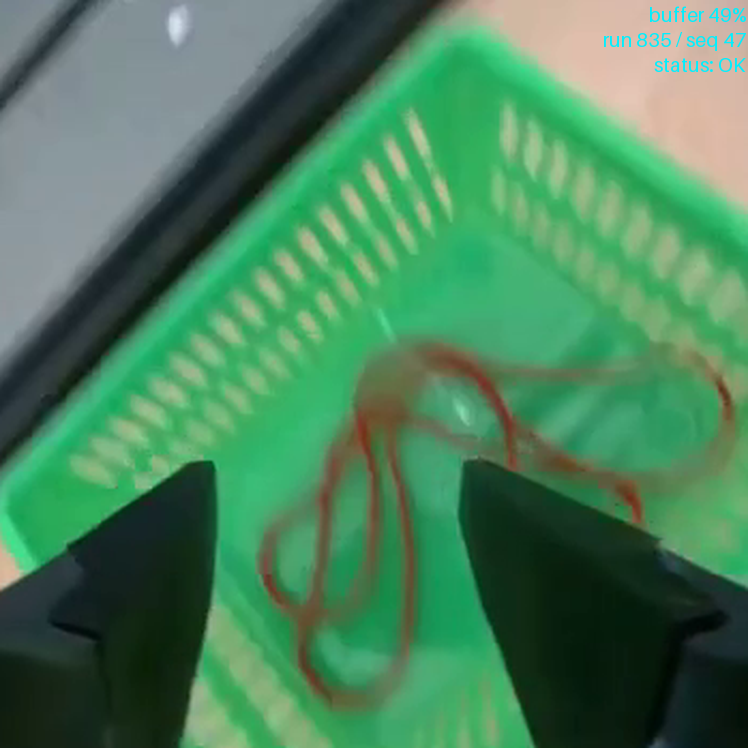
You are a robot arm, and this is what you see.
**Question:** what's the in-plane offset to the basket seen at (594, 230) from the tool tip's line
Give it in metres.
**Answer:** 0.057m right, 0.036m up.

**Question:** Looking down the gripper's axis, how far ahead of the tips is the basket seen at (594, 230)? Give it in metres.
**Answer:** 0.053m.

